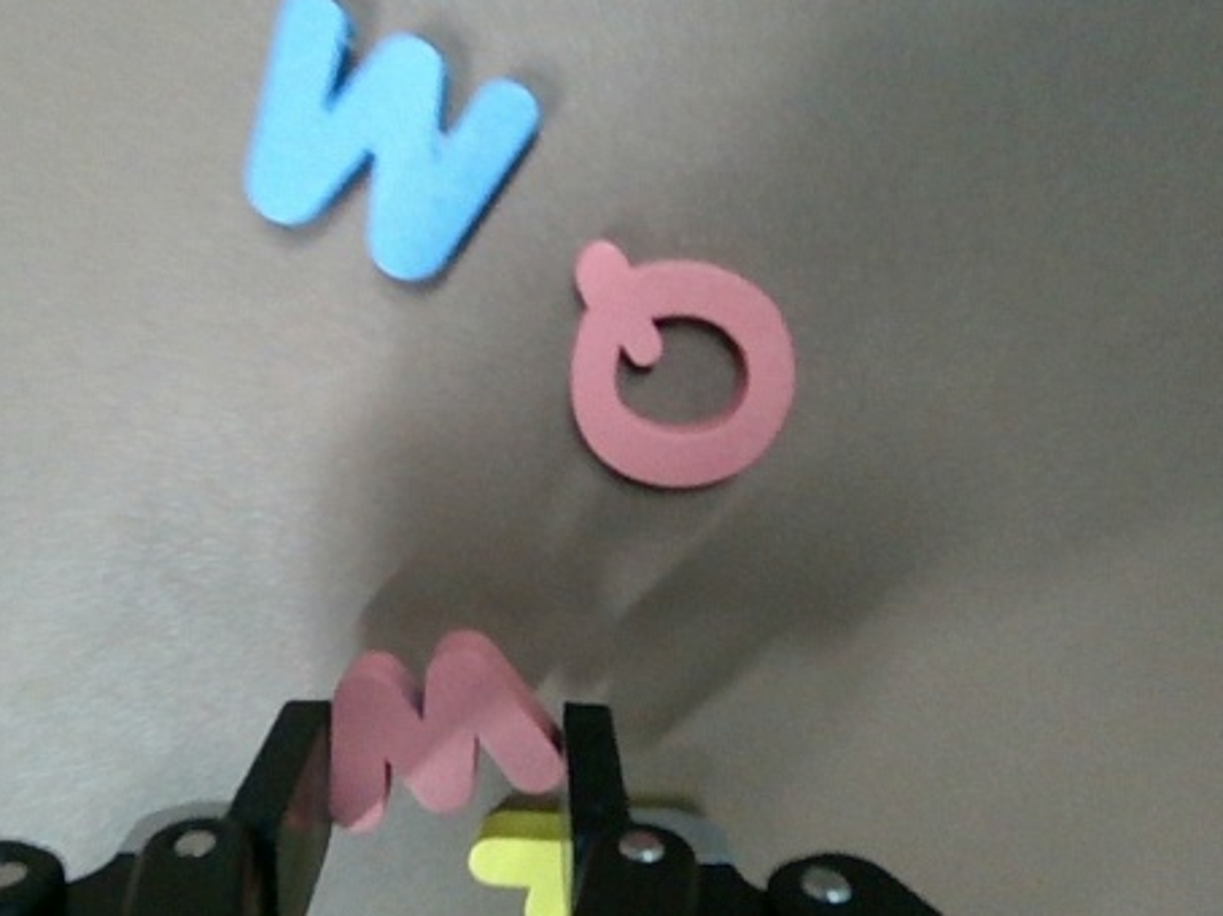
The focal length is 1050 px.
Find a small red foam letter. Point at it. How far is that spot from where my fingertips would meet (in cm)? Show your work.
Where the fingertips would meet: pixel (443, 794), depth ≈ 16.4 cm
Small red foam letter: pixel (408, 731), depth ≈ 14.9 cm
Forward = object depth - fingertip depth = 14.9 - 16.4 = -1.5 cm
Right of the fingertips ≈ -0.4 cm
Down from the fingertips ≈ -1.5 cm
Straight-line distance = sqrt(forward^2 + right^2 + down^2) = sqrt((-1.5)^2 + (-0.4)^2 + (-1.5)^2) = 2.2 cm
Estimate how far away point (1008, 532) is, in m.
0.158
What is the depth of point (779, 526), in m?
0.160
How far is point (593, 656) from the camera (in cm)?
16.6
